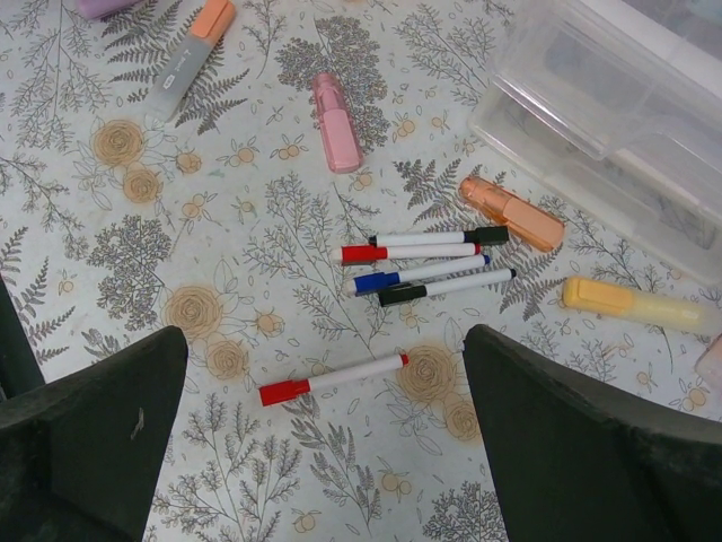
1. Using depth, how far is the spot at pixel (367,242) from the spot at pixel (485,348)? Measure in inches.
9.6 in
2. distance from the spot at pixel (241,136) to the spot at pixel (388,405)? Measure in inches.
9.2 in
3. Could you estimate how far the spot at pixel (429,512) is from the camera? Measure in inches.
12.9 in
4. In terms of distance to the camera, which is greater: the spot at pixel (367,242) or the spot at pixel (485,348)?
The spot at pixel (367,242)
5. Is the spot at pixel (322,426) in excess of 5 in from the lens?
Yes
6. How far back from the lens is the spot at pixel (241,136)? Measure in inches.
14.9 in
